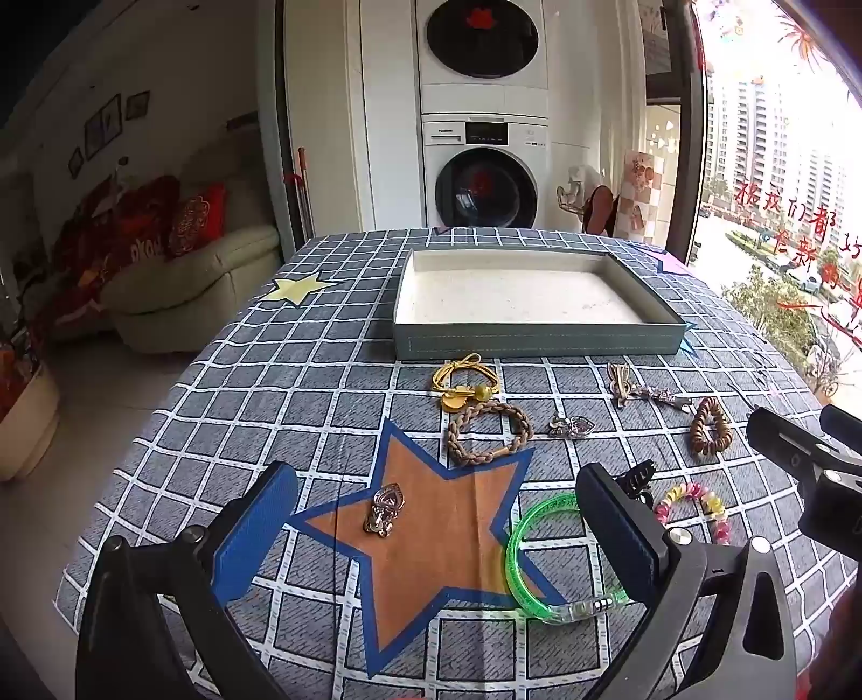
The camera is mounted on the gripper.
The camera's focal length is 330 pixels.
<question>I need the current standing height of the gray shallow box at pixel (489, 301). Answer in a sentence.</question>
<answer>It stands 3.5 cm high.</answer>
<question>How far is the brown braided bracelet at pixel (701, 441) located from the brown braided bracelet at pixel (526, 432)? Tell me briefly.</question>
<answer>Looks like 14.0 cm.</answer>
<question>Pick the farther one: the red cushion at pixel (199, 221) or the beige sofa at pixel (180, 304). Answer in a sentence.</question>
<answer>I think the red cushion.</answer>
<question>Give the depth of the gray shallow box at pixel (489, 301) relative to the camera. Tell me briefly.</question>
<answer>36.5 cm, roughly.</answer>
